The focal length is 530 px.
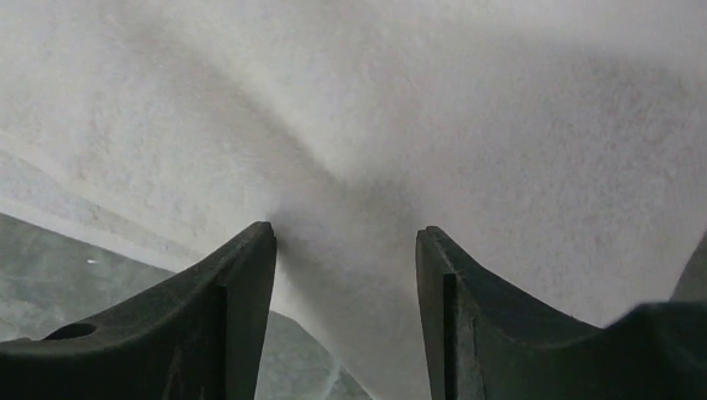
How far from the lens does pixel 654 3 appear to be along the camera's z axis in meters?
0.164

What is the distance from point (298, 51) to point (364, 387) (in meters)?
0.111

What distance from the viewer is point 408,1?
174 millimetres

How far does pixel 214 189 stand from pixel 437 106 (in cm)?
7.8

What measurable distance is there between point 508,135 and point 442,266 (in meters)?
0.078

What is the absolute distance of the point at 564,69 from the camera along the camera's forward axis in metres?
0.167

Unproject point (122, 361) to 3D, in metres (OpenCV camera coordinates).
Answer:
(-0.026, 0.018, 0.061)

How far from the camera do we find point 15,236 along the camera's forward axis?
19.0 centimetres

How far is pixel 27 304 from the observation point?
18.8cm

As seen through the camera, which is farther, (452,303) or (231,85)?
(231,85)

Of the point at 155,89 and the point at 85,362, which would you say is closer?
the point at 85,362

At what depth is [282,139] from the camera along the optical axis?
0.174 meters

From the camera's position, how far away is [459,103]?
170mm

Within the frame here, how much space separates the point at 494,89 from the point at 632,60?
4.5 cm

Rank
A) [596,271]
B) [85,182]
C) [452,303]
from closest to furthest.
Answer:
[452,303], [596,271], [85,182]

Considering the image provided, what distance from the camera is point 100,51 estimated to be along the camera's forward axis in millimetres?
182

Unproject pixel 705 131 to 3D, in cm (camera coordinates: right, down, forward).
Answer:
(11.1, -2.1, 16.2)

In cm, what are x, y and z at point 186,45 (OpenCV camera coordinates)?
(-5.7, -5.3, 17.7)

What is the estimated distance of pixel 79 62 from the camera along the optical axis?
18.3 centimetres

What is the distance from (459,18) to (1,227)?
0.177m

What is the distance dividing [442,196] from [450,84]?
37 mm

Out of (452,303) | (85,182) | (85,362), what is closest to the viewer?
(85,362)
